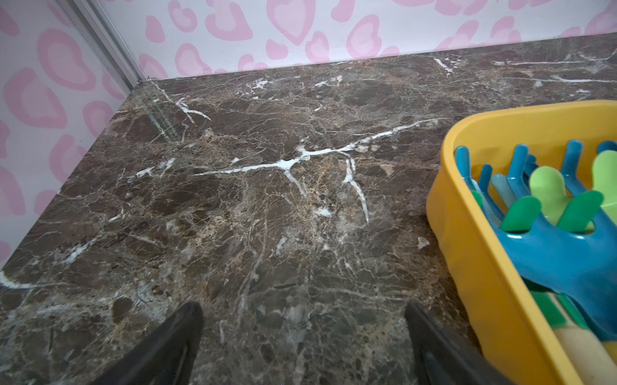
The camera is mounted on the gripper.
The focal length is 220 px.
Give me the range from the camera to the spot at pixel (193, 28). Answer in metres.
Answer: 0.329 metres from the camera.
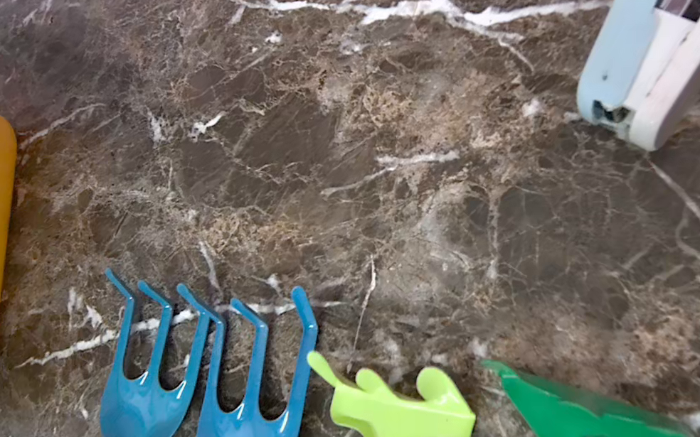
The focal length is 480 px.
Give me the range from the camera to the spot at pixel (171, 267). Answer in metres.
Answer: 0.335 metres from the camera.
